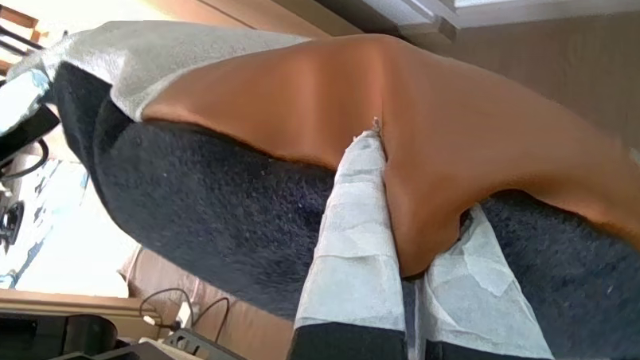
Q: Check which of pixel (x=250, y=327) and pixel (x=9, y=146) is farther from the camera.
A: pixel (x=250, y=327)
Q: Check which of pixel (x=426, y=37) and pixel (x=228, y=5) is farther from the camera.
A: pixel (x=426, y=37)
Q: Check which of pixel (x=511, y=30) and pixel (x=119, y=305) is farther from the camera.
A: pixel (x=119, y=305)
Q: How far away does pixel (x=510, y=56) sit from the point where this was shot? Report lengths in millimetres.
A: 960
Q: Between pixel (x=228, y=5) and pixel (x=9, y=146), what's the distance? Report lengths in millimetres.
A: 614
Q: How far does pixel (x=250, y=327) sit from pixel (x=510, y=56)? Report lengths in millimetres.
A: 916
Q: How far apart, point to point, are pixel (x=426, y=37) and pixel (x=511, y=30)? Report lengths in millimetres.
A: 188
